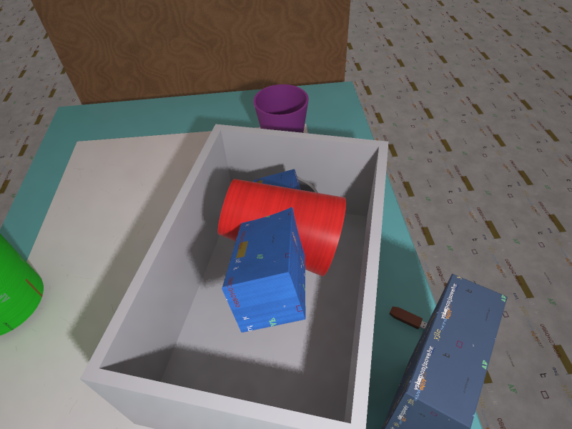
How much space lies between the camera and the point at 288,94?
0.60m

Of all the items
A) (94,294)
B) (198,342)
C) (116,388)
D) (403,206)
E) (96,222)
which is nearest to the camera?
(116,388)

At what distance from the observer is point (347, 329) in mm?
427

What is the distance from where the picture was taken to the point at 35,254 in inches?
20.17

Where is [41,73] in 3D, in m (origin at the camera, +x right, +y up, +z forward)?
(-1.477, 0.852, 2.445)

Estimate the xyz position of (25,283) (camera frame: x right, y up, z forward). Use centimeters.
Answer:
(-28.1, -7.4, 43.7)

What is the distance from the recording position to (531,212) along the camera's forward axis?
1.58m

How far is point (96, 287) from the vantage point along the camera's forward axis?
0.48 m

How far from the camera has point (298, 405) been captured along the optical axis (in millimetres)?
380

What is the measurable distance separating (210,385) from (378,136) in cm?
169.7

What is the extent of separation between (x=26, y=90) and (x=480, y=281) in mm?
2531

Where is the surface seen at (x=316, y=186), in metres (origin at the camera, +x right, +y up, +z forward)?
(0.038, 0.035, 0.506)

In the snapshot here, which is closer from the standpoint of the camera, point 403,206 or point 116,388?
point 116,388

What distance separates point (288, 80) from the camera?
85.8 centimetres

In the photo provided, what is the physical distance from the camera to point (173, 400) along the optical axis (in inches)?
10.88

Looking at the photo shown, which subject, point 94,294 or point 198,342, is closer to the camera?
point 198,342

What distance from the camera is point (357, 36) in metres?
2.59

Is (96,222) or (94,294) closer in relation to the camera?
(94,294)

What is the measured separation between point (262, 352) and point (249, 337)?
0.02 metres

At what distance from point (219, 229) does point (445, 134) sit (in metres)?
1.80

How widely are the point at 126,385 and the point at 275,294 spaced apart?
0.13 meters

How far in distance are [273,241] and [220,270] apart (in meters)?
0.20

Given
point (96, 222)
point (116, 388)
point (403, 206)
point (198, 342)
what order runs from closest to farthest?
point (116, 388) → point (198, 342) → point (96, 222) → point (403, 206)
